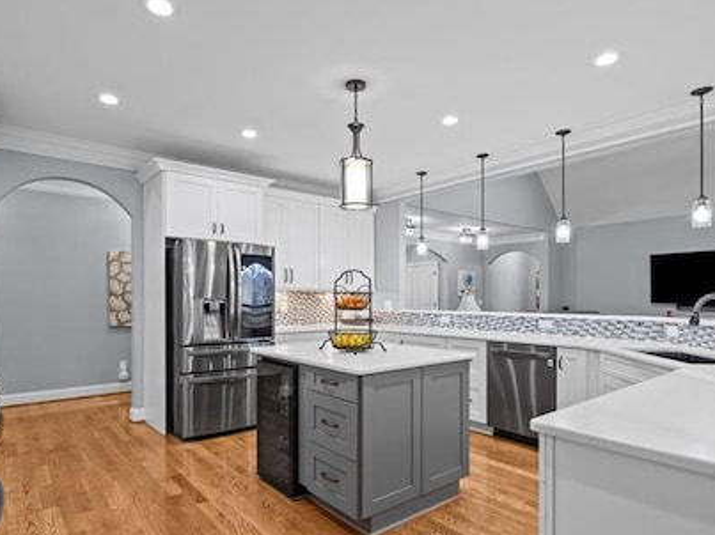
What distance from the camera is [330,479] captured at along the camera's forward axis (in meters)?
2.49

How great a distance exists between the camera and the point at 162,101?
11.1 feet

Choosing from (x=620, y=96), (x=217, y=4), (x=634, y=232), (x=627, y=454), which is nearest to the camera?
(x=627, y=454)

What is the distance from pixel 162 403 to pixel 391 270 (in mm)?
3216

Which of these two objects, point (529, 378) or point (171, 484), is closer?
point (171, 484)

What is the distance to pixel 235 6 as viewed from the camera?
2317 millimetres

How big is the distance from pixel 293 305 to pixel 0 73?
3.54 meters

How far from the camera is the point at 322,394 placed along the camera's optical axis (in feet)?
8.54

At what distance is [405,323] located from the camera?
5692 mm

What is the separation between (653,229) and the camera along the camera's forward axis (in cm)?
697

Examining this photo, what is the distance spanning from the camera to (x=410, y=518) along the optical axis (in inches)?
99.6

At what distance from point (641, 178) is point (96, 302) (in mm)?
7411

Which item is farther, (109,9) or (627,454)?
(109,9)

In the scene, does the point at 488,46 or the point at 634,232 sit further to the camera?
the point at 634,232

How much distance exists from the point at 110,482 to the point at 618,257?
7.44 m

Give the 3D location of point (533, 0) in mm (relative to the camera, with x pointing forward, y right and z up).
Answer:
(2309, 832, 1258)

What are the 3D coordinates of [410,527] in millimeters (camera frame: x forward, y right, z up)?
(2440, 295, -1456)

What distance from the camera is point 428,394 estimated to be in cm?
266

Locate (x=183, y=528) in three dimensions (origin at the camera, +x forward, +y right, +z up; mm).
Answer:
(2386, -965, -1455)

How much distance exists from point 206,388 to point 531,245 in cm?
692

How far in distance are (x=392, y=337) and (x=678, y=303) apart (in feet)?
14.3

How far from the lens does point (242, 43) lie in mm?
2655

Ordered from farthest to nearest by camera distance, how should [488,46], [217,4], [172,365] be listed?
[172,365]
[488,46]
[217,4]
